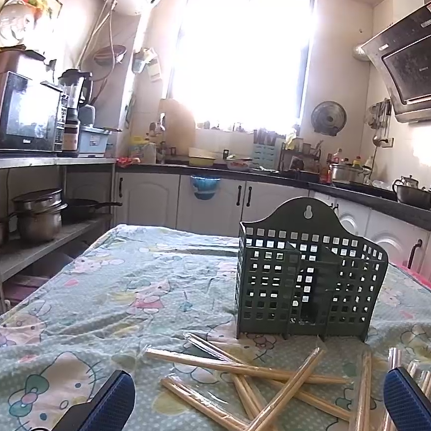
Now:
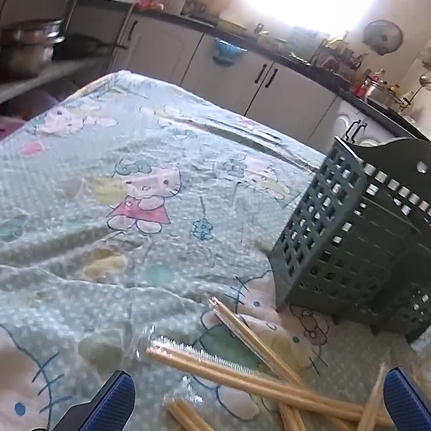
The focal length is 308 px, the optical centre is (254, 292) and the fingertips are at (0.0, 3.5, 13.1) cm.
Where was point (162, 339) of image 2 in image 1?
[157, 349]
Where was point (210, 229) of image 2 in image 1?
[190, 306]
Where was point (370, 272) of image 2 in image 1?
[288, 293]
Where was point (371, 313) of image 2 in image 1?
[309, 324]
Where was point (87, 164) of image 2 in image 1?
[109, 286]
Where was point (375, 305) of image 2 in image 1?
[309, 317]
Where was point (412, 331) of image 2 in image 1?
[363, 331]
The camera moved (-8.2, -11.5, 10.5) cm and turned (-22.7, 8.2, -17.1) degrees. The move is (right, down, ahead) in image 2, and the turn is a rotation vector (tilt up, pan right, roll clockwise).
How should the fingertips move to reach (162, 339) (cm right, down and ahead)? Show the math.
Same point in image 1: (157, 349)
Lens distortion: small
With the camera's turn undone = (157, 349) rotated by (22.7, -8.2, 17.1) degrees = (108, 185)
Shift in y = 185 - 339 = -154 px
Pixels from centre = 185 - 292 = -107 px
Depth = (focal length * move down - pixels from centre * move ahead) / shift = (308 * (-11.5) - (-107) * 10.5) / (-154) = (-3542 - (-1123.5)) / (-154) = -2418.5 / (-154) = 15.7 cm
Right of the camera ~ -4.9 cm
Down from the camera ~ 2.5 cm
From the fingertips = (right, down, depth) - fingertips = (-4.9, 2.5, 15.7) - (0.0, 3.5, 13.1) = (-4.9, -1.0, 2.6) cm
If I closed now, would that point be between the fingertips? no
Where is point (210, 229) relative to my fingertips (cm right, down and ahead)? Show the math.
Same point in image 1: (190, 306)
Lens distortion: small
With the camera's turn undone = (190, 306) rotated by (22.7, -8.2, 17.1) degrees = (154, 149)
Shift in y = 149 - 229 = -80 px
Pixels from centre = 149 - 292 = -143 px
Depth = (focal length * move down - pixels from centre * move ahead) / shift = (308 * (-11.5) - (-143) * 10.5) / (-80) = (-3542 - (-1501.5)) / (-80) = -2040.5 / (-80) = 25.5 cm
Right of the camera = (x - centre x) * depth / focal length = (210 - 254) * 25.5 / 308 = -3.6 cm
Down from the camera = (y - centre y) * depth / focal length = (229 - 292) * 25.5 / 308 = -5.2 cm
From the fingertips = (right, down, depth) - fingertips = (-3.6, -5.2, 25.5) - (0.0, 3.5, 13.1) = (-3.6, -8.7, 12.4) cm
If I closed now, would that point be between the fingertips? no
